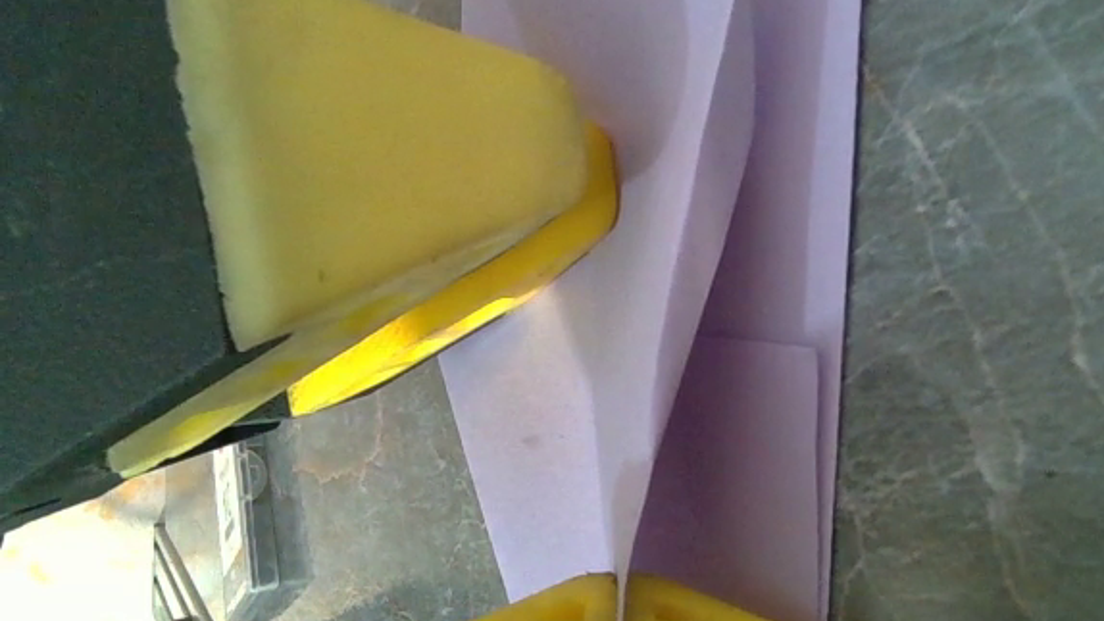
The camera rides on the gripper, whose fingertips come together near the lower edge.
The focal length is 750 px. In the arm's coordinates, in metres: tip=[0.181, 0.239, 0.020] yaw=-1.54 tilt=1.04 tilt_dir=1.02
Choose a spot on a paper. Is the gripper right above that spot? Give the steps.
Paper: pixel (562, 393)
Going straight down, the gripper lands at: (675, 599)
Error right in the picture ≈ -0.024 m
Error up in the picture ≈ 0.026 m
Picture right, in the arm's axes = (cos(yaw), sin(yaw)) = (cos(-1.54), sin(-1.54)) = (0.031, -1.000)
Picture up, in the arm's axes = (-sin(yaw), cos(yaw)) = (1.000, 0.031)
Move = error right · picture right + error up · picture up = -0.024 · (0.031, -1.000) + 0.026 · (1.000, 0.031) = (0.025, 0.025) m
Goal = tip + move = (0.181, 0.239) + (0.025, 0.025) = (0.206, 0.264) m
Length of the move = √(0.025² + 0.025²) = 0.035 m
Lined up (within 0.02 m)? 0.035 ≥ 0.02, so no
